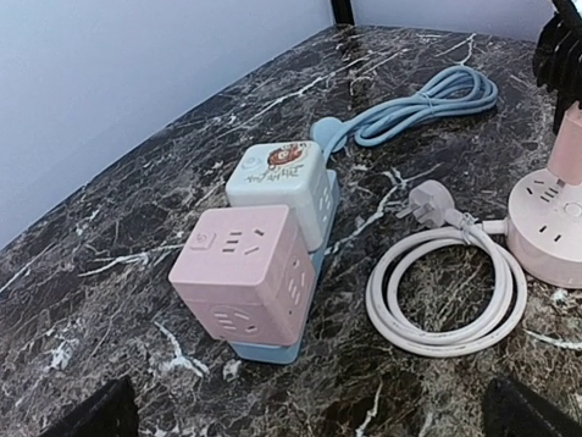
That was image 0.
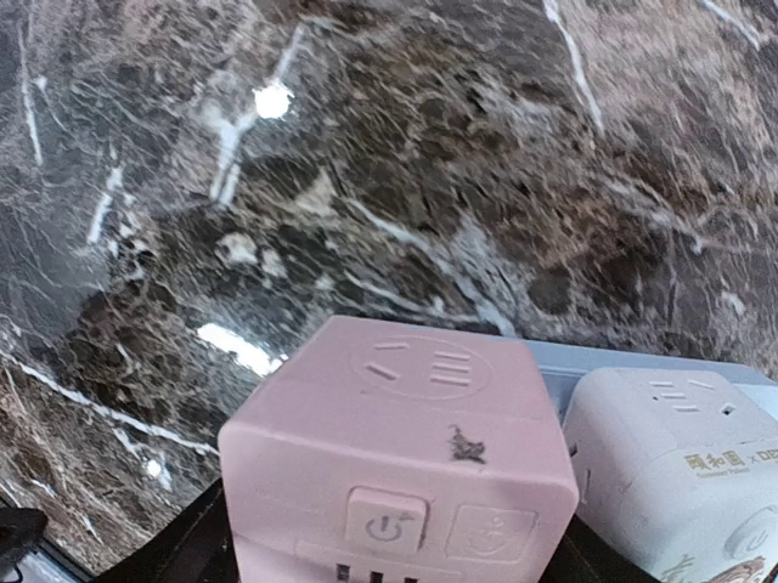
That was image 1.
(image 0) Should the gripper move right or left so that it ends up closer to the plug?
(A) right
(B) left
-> (A) right
